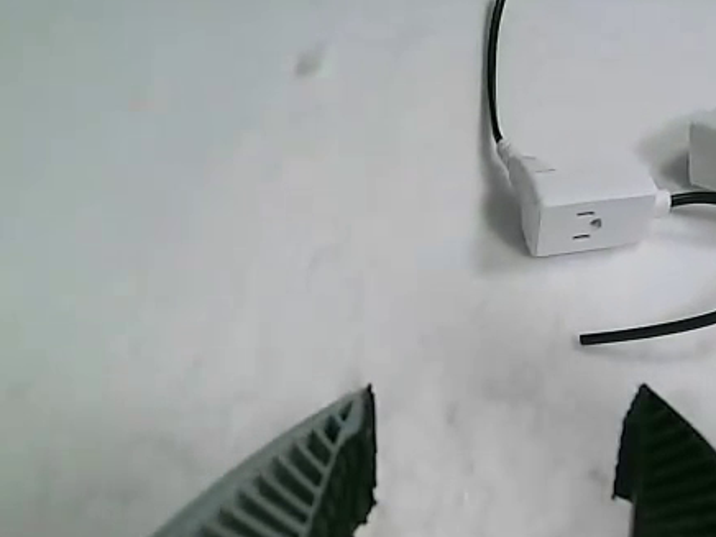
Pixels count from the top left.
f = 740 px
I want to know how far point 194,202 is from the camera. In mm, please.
Roughly 279 millimetres.
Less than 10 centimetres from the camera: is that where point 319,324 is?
Nope
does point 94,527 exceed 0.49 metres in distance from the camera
Nope
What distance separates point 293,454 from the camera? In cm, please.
About 11 centimetres from the camera.
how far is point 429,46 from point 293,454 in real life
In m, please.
Estimated: 0.25 metres.
